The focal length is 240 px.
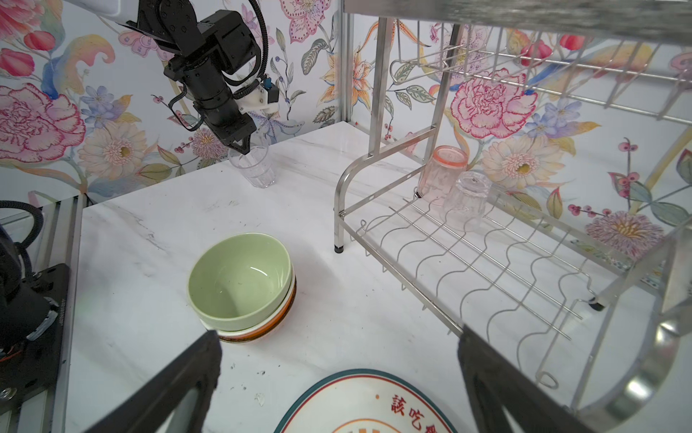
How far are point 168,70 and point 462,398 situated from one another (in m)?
0.568

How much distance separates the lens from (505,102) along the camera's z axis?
0.481 m

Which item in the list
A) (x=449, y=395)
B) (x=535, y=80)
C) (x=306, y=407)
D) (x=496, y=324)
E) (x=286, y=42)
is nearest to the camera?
(x=306, y=407)

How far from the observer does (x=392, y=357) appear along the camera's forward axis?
30.6cm

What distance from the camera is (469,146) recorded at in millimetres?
568

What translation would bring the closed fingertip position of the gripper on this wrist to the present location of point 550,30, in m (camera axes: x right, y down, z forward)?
(0.110, -0.133, 0.028)

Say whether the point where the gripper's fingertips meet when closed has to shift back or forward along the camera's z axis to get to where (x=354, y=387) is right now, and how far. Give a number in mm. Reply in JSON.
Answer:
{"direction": "forward", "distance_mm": 167}

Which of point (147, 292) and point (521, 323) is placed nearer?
point (521, 323)

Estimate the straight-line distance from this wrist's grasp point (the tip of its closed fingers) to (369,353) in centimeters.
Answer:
25.4

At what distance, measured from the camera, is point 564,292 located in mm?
368

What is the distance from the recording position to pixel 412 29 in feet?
1.897

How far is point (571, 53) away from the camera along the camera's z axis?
38.8 centimetres

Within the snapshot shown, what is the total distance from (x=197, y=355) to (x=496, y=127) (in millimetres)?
607

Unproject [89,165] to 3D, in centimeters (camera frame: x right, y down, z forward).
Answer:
(-55.0, -8.1, 53.9)

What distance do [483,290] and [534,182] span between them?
26.6 cm

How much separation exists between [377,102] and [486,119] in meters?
0.337

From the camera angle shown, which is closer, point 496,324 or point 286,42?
point 496,324

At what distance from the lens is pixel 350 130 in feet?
2.547

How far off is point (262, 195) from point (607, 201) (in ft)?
2.101

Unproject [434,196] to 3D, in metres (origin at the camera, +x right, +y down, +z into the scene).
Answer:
(0.173, -0.014, 0.427)

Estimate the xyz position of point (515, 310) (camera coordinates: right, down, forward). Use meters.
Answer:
(0.256, 0.142, 0.347)

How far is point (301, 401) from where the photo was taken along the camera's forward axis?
0.249 metres

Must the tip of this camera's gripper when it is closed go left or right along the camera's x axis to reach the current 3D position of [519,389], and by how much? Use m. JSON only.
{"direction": "right", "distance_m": 0.050}

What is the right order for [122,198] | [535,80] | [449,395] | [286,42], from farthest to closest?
[286,42], [122,198], [535,80], [449,395]

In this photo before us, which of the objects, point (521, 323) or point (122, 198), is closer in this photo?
point (521, 323)

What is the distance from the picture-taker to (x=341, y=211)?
1.224 feet

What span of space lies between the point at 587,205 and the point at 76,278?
2.883 feet
